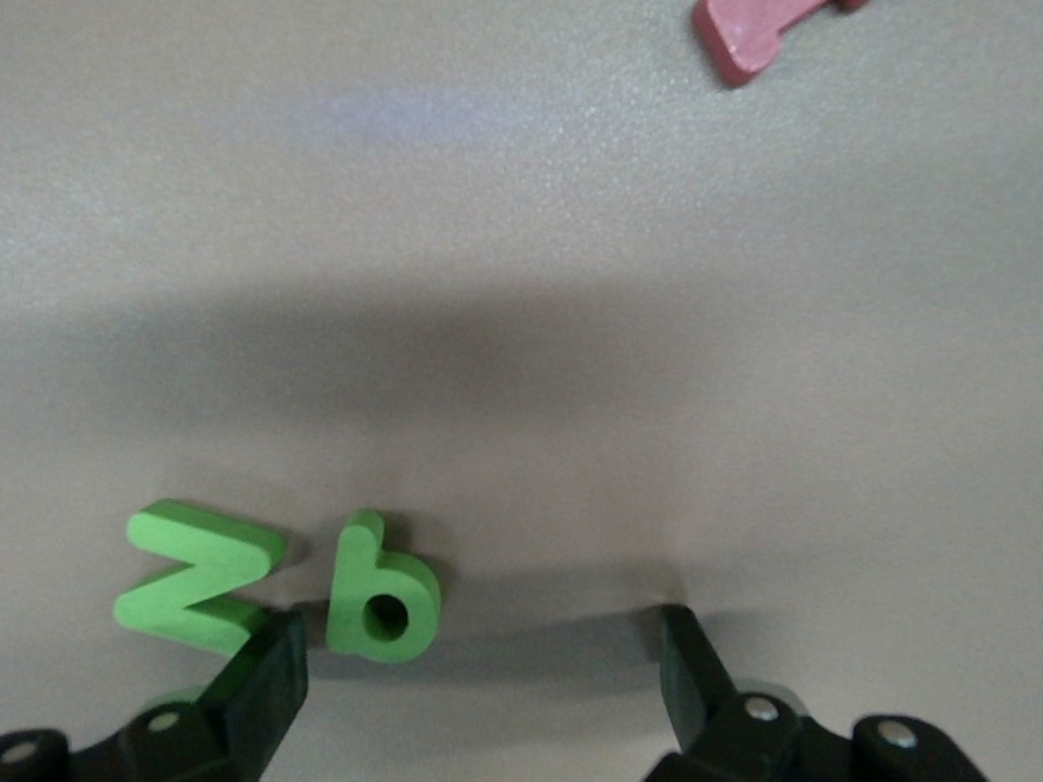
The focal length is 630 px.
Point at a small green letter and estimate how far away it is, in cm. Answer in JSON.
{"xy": [385, 595], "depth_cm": 14.6}
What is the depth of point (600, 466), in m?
0.136
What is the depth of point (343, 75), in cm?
11.8
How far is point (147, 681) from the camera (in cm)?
15.2
